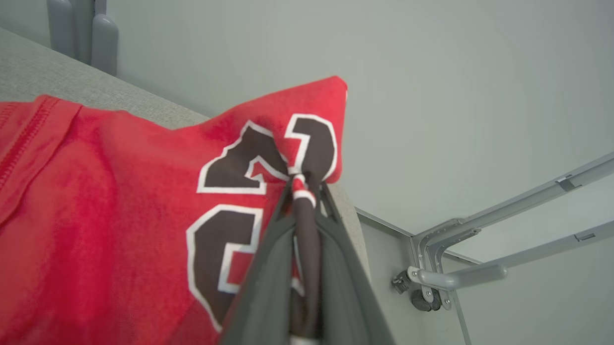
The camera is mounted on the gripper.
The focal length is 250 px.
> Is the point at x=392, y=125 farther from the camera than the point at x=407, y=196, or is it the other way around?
point at x=407, y=196
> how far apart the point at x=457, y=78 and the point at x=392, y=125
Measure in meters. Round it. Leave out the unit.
0.15
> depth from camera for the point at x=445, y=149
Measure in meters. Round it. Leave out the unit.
0.57
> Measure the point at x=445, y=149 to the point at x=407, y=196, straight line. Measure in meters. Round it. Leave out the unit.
0.20
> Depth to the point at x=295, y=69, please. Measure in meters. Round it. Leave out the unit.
0.45
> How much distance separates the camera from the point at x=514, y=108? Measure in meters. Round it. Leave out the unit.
0.47
